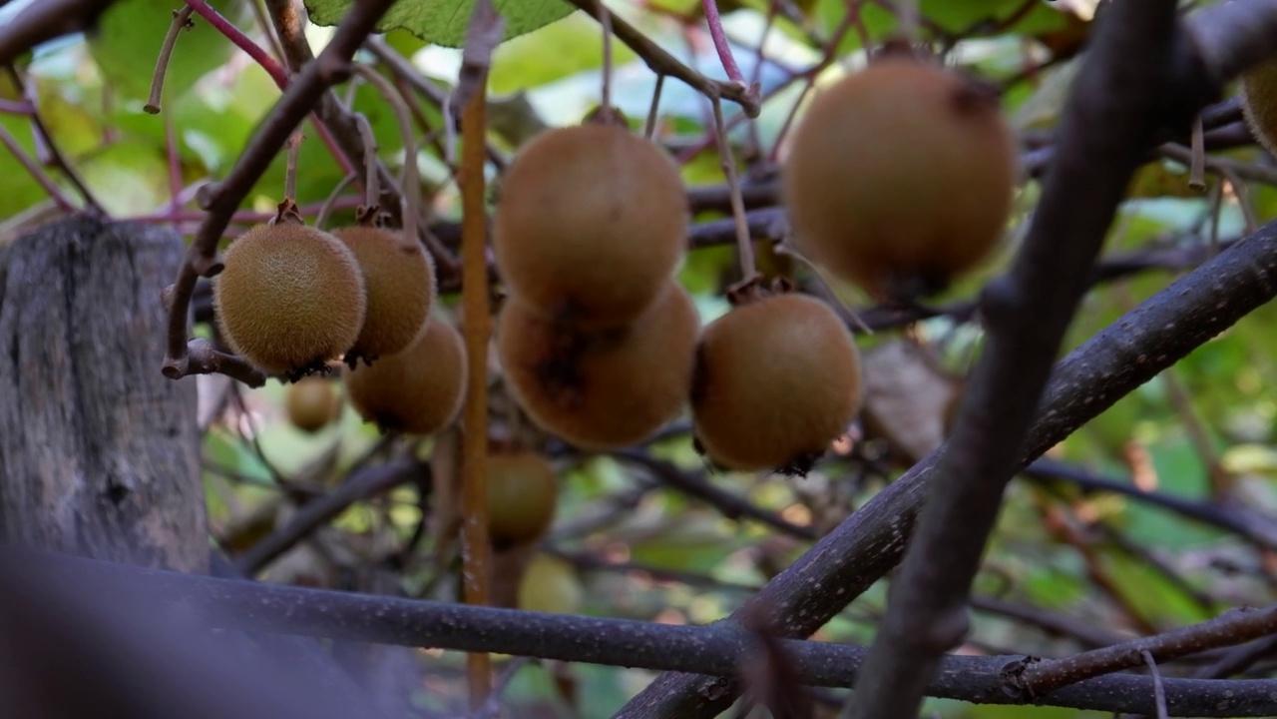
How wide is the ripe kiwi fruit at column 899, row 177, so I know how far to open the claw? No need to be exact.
approx. 48 mm
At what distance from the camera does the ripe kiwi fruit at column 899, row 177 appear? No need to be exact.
approx. 385 mm
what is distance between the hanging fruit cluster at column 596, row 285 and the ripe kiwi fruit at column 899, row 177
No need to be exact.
approx. 90 mm
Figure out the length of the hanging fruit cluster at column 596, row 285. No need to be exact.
approx. 80 mm
